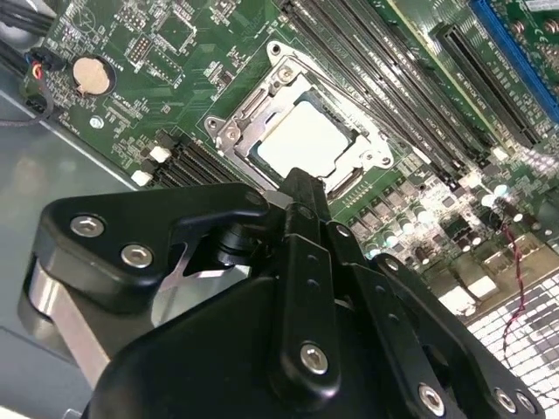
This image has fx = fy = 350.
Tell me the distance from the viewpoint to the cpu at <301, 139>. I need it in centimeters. 21 centimeters
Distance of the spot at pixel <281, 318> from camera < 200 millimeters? yes
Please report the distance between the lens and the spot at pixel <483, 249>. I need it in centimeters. 24 centimeters
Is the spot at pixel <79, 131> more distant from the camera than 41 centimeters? no
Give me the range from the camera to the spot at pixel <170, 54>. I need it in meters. 0.19 meters
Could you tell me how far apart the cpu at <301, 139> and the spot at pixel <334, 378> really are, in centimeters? 16 centimeters
